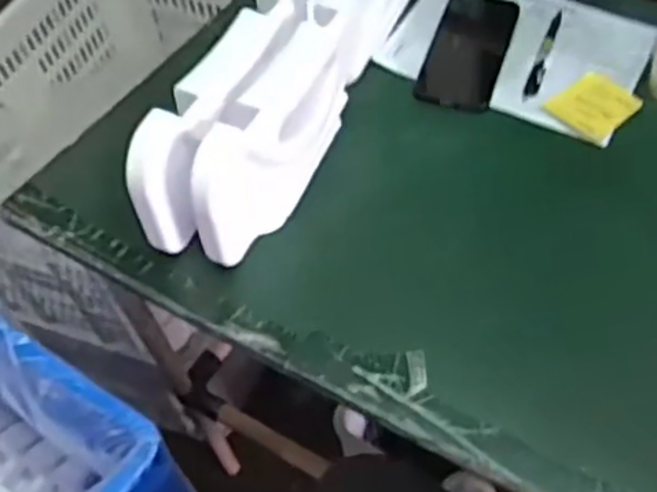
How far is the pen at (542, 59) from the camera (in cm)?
83.2
